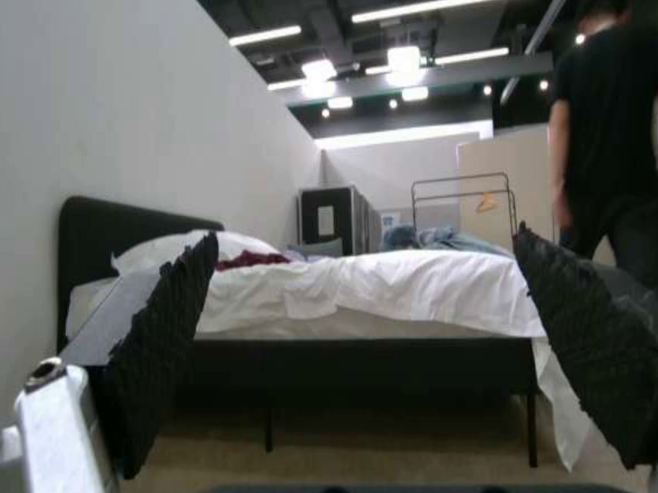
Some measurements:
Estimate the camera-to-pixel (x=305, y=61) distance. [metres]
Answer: ~7.63 m.
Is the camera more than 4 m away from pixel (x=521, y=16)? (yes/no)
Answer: Yes.
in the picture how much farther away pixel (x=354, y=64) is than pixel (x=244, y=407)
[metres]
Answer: ~5.75 m.
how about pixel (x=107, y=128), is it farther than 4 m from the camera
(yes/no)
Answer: No.
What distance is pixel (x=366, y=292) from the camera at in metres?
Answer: ~1.32 m.
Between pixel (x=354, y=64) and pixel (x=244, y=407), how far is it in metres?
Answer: ~6.73 m.
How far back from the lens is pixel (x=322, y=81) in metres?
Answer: ~7.75 m.
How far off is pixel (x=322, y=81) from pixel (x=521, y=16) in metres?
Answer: ~3.93 m.
